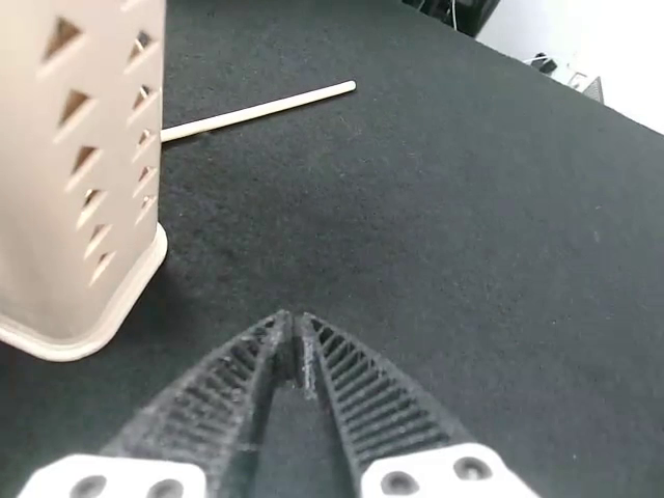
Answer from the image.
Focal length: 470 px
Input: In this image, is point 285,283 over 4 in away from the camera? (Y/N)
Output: Y
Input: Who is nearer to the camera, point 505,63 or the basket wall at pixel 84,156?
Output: basket wall at pixel 84,156
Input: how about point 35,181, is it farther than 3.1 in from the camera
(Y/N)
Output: Y
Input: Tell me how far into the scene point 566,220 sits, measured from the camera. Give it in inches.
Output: 11.3
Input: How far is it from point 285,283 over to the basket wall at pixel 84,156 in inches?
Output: 4.3
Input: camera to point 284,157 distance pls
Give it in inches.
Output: 9.9
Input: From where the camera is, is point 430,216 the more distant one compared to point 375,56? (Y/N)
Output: N
